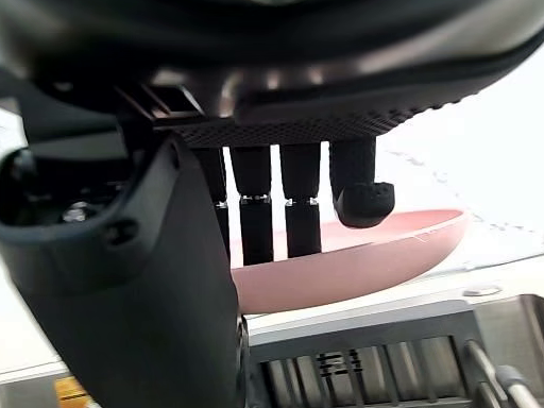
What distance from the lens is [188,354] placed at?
0.06 metres

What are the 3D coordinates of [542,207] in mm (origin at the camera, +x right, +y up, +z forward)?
(310, -4, 355)

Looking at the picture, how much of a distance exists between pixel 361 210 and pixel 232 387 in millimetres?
75

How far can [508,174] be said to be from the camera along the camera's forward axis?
368 mm

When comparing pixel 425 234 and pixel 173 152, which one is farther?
pixel 425 234

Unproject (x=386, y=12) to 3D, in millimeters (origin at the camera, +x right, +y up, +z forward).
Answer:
(15, 25, 43)

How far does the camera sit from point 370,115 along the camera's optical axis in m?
0.07

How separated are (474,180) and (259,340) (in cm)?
31.3

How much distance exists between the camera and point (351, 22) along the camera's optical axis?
0.145 feet

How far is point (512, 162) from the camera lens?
368 millimetres

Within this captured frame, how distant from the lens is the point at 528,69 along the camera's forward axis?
371 millimetres

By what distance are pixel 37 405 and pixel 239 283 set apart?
531 millimetres

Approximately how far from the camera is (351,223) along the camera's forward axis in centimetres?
12.2

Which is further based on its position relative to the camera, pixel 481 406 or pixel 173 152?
pixel 481 406

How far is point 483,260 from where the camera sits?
36.8 centimetres

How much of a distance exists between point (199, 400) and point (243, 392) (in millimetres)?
22

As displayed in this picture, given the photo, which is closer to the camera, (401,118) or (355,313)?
(401,118)

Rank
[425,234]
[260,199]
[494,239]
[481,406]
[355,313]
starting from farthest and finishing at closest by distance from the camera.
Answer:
[494,239]
[355,313]
[481,406]
[260,199]
[425,234]

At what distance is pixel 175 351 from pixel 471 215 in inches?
16.15

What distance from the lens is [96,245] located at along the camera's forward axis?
0.150 feet

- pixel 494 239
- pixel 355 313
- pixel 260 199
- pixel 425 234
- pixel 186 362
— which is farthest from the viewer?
pixel 494 239

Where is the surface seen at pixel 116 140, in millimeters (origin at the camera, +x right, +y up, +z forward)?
(-25, 10, 52)

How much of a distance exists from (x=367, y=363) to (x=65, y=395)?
0.42m
